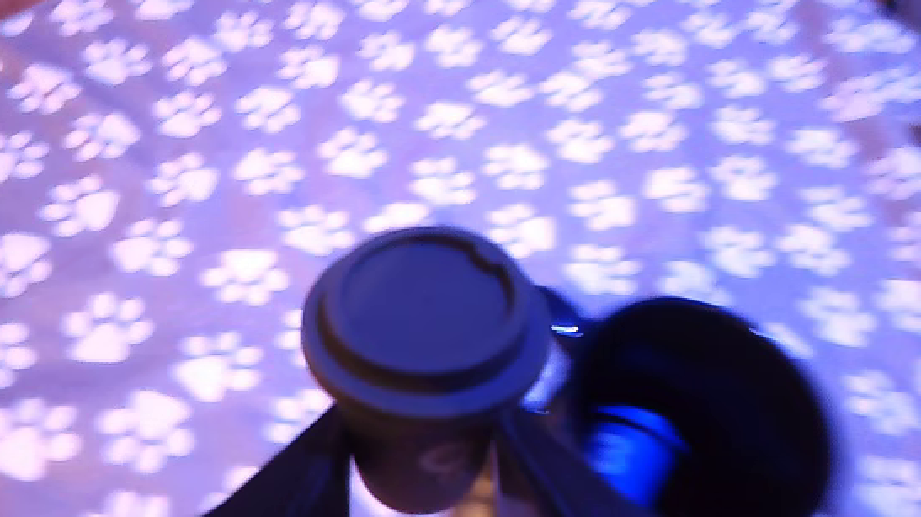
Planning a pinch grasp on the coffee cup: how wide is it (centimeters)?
Around 3.2 cm.
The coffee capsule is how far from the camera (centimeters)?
Around 27.1 cm.
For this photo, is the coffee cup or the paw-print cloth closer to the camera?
The coffee cup.
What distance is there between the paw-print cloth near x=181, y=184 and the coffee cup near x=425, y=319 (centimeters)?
Around 28.4 cm.
